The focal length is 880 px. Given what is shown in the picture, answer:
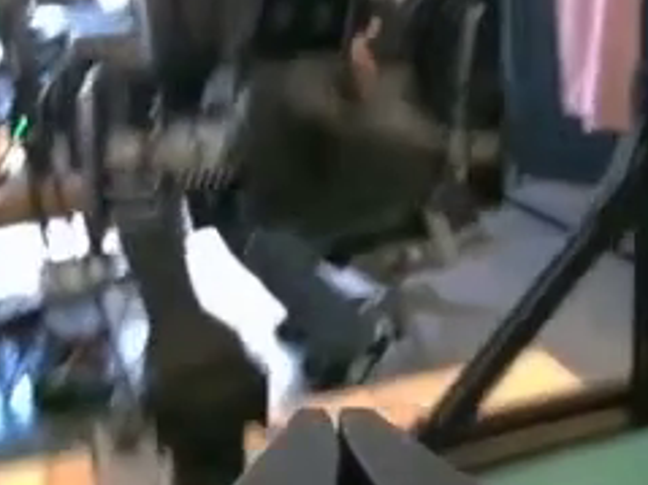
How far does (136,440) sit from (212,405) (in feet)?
0.634

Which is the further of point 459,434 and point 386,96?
point 459,434

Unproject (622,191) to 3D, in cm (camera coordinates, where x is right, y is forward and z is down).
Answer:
(21.6, 66.6, -3.6)

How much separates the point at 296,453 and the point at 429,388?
0.773 m

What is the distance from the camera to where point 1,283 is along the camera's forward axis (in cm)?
316.2

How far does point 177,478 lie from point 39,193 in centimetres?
137.5

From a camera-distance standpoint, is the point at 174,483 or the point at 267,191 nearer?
the point at 267,191

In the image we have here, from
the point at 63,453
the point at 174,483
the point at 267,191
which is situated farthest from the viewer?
the point at 63,453

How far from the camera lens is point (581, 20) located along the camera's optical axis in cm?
370.0

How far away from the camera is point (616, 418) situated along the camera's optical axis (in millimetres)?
744

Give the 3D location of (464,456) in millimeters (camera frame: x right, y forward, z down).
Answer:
(111, 705, 172)

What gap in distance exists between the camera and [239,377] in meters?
0.604

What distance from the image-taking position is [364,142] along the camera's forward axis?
33.0 cm

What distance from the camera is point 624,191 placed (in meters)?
0.666

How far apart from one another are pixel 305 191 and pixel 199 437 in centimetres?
31.7

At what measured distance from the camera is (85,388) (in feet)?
8.001

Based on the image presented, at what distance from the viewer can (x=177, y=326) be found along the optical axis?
61.3 centimetres

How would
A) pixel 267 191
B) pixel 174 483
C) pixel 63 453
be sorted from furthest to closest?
pixel 63 453 → pixel 174 483 → pixel 267 191

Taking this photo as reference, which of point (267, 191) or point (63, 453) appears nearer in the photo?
point (267, 191)

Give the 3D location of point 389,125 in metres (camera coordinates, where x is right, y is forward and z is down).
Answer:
(0.024, 0.340, -0.044)

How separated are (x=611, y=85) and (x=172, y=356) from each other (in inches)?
127.91

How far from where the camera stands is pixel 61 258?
3047mm

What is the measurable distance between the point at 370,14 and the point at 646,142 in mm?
342
